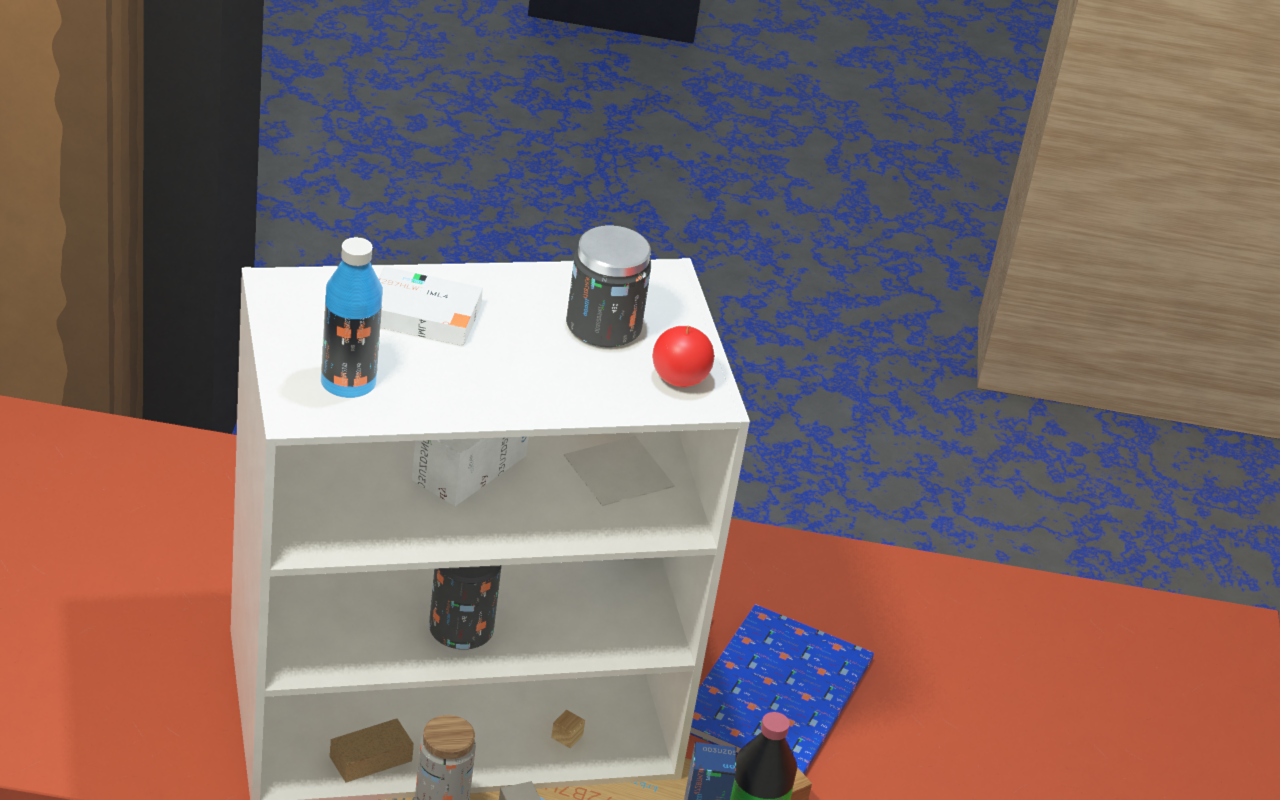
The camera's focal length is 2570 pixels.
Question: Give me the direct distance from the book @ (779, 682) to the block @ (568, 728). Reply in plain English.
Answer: It comes to 0.30 m.

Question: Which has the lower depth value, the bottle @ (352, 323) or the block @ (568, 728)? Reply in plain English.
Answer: Should be the bottle.

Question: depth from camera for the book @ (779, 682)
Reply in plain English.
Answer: Roughly 3.17 m.

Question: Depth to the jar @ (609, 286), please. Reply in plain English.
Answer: About 2.71 m from the camera.

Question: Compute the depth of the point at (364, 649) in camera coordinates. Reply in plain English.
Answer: I'd estimate 2.88 m.

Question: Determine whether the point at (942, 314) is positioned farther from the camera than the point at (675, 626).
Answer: yes

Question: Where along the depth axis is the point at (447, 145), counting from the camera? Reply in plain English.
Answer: 5.21 m from the camera.

